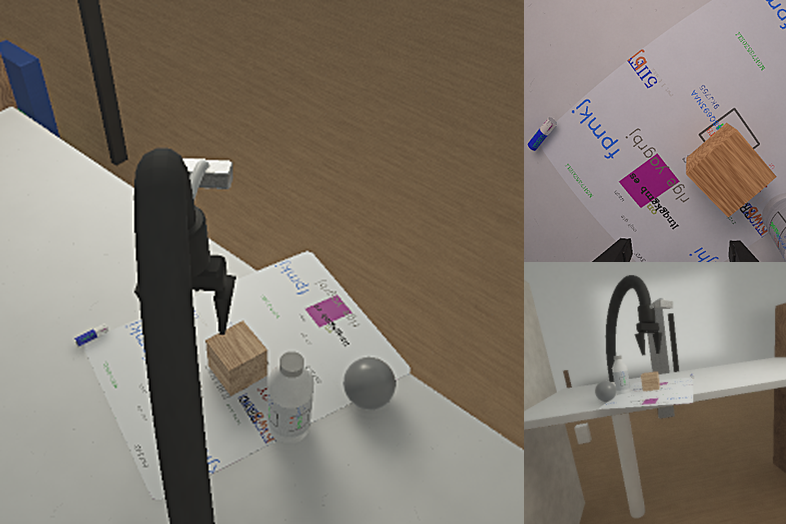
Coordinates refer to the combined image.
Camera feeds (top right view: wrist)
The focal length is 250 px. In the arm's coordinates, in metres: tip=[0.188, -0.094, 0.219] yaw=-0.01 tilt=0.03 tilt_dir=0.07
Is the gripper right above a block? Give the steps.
Block: pixel (728, 170)
Going straight down, the gripper lands at: (682, 185)
Error right in the picture ≈ 0.045 m
Error up in the picture ≈ 0.038 m
Picture right, in the arm's axes = (cos(yaw), sin(yaw)) = (cos(-0.01), sin(-0.01)) = (1.000, -0.010)
Picture up, in the arm's axes = (-sin(yaw), cos(yaw)) = (0.010, 1.000)
Move = error right × picture right + error up × picture up = 0.045 × (1.000, -0.010) + 0.038 × (0.010, 1.000) = (0.045, 0.038) m
Target = tip + move = (0.188, -0.094) + (0.045, 0.038) = (0.233, -0.056) m
Length of the move = √(0.045² + 0.038²) = 0.059 m
Lined up (within 0.02 m)? 0.059 ≥ 0.02, so no
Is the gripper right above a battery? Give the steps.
Battery: pixel (542, 134)
Going straight down, the gripper lands at: (682, 185)
Error right in the picture ≈ -0.176 m
Error up in the picture ≈ 0.064 m
Picture right, in the arm's axes = (cos(yaw), sin(yaw)) = (cos(-0.01), sin(-0.01)) = (1.000, -0.010)
Picture up, in the arm's axes = (-sin(yaw), cos(yaw)) = (0.010, 1.000)
Move = error right × picture right + error up × picture up = -0.176 × (1.000, -0.010) + 0.064 × (0.010, 1.000) = (-0.175, 0.066) m
Target = tip + move = (0.188, -0.094) + (-0.175, 0.066) = (0.013, -0.028) m
Length of the move = √((-0.175)² + 0.066²) = 0.187 m
Lined up (within 0.02 m)? 0.187 ≥ 0.02, so no
